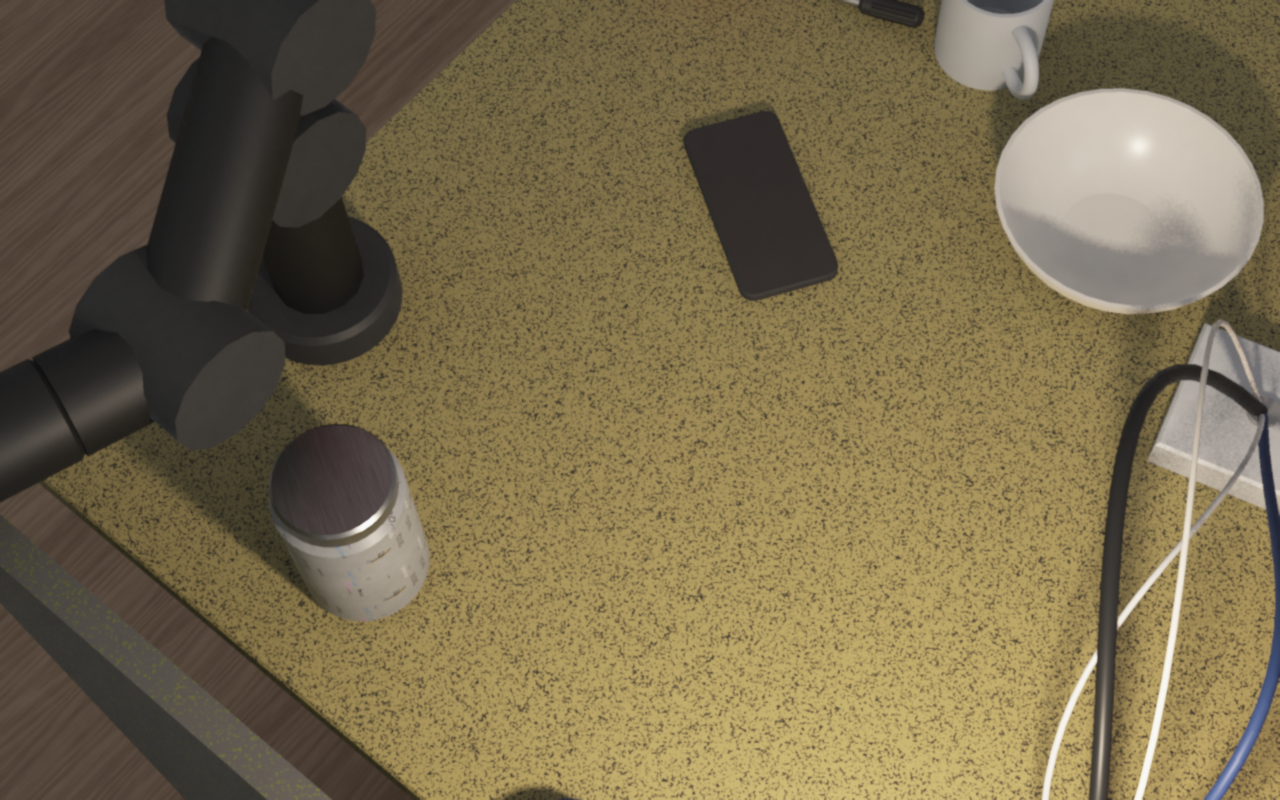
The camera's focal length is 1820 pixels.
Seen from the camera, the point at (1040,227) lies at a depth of 1.24 meters.
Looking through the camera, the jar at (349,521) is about 1.03 meters away.
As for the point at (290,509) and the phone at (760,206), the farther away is the phone at (760,206).
